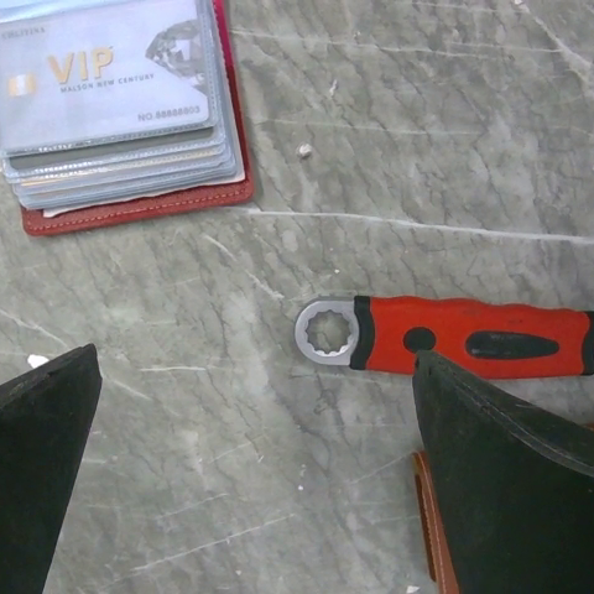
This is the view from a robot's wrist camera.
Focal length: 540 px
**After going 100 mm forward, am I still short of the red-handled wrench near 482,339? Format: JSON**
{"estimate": false}

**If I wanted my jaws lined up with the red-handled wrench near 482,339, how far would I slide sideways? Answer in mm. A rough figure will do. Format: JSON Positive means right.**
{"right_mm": 97}

